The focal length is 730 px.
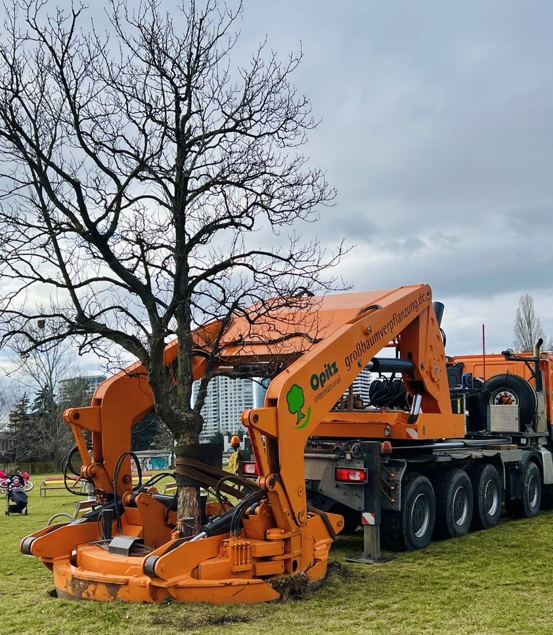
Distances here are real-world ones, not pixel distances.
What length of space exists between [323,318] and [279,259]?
113cm

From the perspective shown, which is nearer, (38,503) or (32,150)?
(32,150)

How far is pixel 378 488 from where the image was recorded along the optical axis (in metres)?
7.83

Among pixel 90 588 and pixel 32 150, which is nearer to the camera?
pixel 90 588

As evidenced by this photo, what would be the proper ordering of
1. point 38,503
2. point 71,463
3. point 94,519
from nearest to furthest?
1. point 94,519
2. point 71,463
3. point 38,503

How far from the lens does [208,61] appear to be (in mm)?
8206

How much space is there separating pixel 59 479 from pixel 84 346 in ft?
80.5

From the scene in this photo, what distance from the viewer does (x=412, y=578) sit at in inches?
280

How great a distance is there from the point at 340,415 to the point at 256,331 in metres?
1.61

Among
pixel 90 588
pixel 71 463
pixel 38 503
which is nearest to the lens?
pixel 90 588

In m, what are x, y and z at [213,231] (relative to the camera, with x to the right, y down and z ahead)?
(-0.68, -0.94, 7.99)

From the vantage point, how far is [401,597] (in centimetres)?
635

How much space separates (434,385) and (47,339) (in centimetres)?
471

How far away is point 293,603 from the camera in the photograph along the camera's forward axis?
611 centimetres

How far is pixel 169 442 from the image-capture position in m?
35.8

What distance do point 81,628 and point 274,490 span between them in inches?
72.5

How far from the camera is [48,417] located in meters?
47.4

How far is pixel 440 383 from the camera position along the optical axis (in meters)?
9.30

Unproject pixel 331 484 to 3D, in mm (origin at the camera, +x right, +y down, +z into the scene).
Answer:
(623, 1873, 8123)

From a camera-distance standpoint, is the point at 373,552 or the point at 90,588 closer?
the point at 90,588

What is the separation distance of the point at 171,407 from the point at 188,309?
1.08 m

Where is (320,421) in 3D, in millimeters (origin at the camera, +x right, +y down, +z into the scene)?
(405, 967, 6712)

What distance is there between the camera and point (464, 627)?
17.5ft
